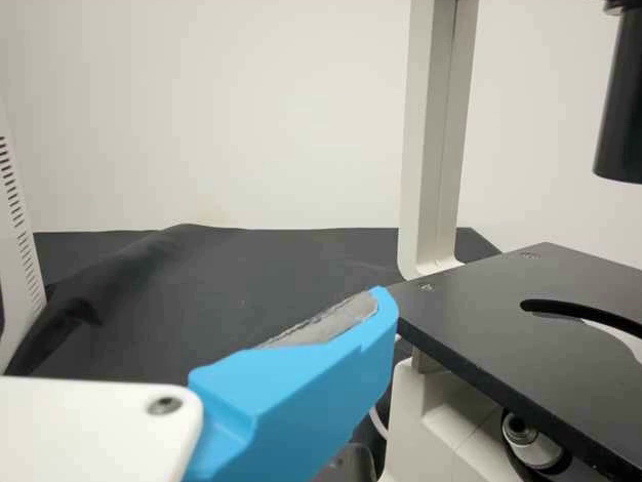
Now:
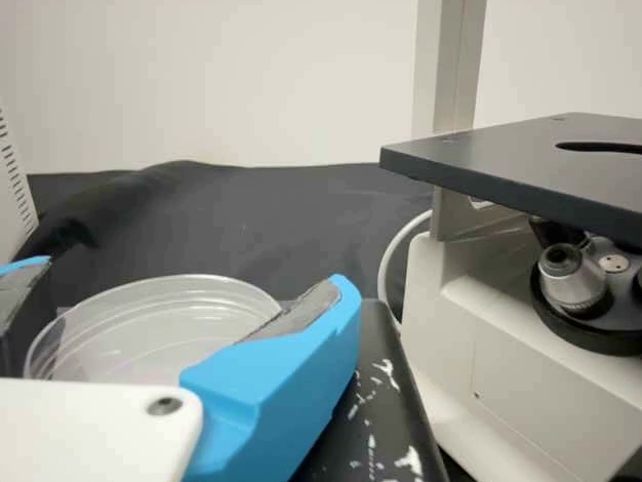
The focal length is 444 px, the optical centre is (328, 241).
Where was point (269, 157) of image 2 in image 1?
[270, 221]
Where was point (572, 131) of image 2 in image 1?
[541, 279]
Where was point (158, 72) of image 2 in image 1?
[168, 141]
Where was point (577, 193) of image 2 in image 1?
[526, 392]
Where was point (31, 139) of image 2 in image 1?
[42, 200]
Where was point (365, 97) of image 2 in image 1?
[363, 169]
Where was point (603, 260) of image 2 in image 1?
hidden
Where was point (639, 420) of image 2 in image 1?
out of view
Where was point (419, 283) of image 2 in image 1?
[403, 406]
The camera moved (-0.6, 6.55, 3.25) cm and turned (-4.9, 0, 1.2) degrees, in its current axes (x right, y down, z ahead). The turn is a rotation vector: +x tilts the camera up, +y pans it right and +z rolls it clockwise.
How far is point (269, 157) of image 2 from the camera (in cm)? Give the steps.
Same point in image 1: (270, 221)
Lens distortion: small
Without the rotation = (270, 221) rotated by (4.9, 0, -1.2) degrees = (269, 184)
Parallax in y = 184 − 157 = 27 px
Pixels from centre = 184 − 241 = -57 px
Depth = (focal length × move down − pixels from centre × move ahead) / parallax = (444 × 6.55 − (-57) × 3.25) / 27 = (2908.2 − (-185.25)) / 27 = 3093.45 / 27 = 114.6 cm
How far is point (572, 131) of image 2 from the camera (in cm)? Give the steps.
Same point in image 1: (541, 279)
Lens distortion: small
Without the rotation = (541, 279) rotated by (4.9, 0, -1.2) degrees = (541, 236)
Parallax in y = 236 − 131 = 105 px
Pixels from centre = 236 − 241 = -5 px
Depth = (focal length × move down − pixels from centre × move ahead) / parallax = (444 × 6.55 − (-5) × 3.25) / 105 = (2908.2 − (-16.25)) / 105 = 2924.45 / 105 = 27.9 cm
